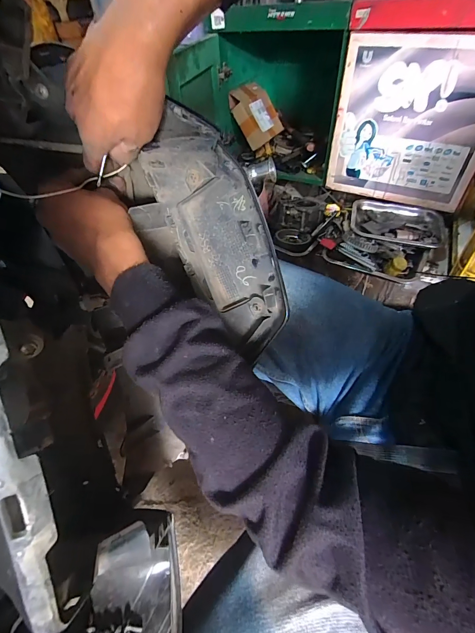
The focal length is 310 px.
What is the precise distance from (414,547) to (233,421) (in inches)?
4.27

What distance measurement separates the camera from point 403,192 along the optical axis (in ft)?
3.105

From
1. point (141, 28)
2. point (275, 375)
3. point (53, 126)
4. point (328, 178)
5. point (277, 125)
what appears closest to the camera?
point (141, 28)

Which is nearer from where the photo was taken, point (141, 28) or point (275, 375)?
point (141, 28)

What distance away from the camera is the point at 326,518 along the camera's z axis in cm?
16.3

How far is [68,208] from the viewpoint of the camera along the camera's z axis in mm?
261

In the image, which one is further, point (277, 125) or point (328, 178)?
point (277, 125)

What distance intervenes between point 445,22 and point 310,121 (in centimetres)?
67.4

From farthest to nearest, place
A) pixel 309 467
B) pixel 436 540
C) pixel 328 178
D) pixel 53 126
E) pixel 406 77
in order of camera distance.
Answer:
pixel 328 178 → pixel 406 77 → pixel 53 126 → pixel 309 467 → pixel 436 540

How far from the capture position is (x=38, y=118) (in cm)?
27.4

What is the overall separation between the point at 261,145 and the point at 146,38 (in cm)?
105.5

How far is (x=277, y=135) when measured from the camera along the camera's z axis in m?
1.183

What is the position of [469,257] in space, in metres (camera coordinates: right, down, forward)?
(0.541, -0.137, 0.727)

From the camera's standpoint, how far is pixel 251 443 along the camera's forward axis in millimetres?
188

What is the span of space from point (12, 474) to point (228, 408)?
12.2cm

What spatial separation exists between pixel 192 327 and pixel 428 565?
180 millimetres

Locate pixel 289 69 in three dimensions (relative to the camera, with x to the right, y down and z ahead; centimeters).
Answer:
(18.7, -89.3, 112.5)

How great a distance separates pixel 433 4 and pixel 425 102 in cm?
18.3

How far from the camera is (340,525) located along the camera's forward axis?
16.0cm

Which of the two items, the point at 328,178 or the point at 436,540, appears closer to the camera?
the point at 436,540

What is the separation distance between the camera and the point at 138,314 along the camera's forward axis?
0.769ft

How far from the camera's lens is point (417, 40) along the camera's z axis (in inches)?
28.57

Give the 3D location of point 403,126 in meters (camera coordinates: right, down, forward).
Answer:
(0.450, -0.513, 0.843)
